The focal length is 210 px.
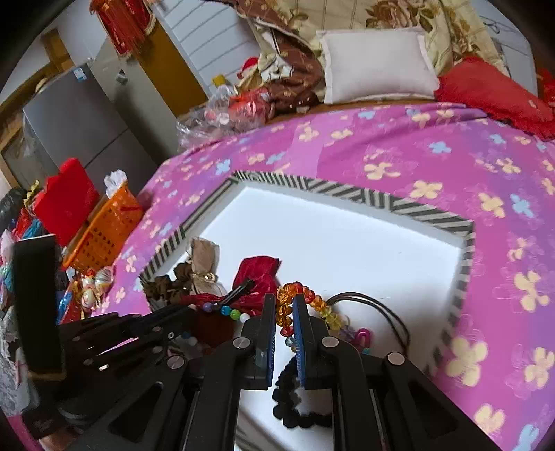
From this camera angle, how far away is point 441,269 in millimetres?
142

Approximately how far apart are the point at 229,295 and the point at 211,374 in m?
0.130

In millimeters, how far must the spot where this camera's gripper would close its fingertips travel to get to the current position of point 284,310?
4

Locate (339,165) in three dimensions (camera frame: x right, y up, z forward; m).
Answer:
(0.086, 0.115, 0.281)

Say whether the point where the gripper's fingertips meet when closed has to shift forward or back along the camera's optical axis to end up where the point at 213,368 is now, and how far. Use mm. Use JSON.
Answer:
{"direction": "back", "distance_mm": 66}

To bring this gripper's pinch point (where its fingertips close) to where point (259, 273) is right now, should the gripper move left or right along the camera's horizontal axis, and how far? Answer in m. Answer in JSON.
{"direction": "left", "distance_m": 0.020}

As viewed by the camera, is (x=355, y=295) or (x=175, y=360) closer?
(x=175, y=360)

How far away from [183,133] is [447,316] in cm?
90.3

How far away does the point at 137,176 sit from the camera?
3.615 feet

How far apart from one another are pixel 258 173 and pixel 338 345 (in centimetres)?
26.2

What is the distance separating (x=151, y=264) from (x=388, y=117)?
486 millimetres

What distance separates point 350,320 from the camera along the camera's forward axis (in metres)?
0.155

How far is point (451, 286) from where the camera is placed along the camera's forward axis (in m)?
0.128

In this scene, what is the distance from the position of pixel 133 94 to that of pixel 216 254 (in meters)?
1.711

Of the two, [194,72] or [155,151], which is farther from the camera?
[155,151]

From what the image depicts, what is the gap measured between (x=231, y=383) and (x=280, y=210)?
0.758 feet

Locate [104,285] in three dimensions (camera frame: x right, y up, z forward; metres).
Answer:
(-0.390, -0.087, 0.354)

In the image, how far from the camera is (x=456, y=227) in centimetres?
13.1

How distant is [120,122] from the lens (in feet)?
3.000

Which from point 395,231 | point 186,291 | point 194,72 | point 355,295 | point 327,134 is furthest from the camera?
point 194,72

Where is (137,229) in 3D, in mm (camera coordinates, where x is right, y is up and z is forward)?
(-394, 49, 501)

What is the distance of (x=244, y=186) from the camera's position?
343mm

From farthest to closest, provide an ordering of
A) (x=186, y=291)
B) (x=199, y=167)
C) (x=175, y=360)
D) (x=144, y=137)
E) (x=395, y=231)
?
1. (x=144, y=137)
2. (x=199, y=167)
3. (x=186, y=291)
4. (x=395, y=231)
5. (x=175, y=360)

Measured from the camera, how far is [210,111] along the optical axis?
76.1 centimetres

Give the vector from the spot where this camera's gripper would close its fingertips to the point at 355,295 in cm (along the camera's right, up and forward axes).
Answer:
(6.0, -0.3, 3.3)

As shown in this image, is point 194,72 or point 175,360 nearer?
point 175,360

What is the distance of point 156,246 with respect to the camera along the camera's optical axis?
36.3 centimetres
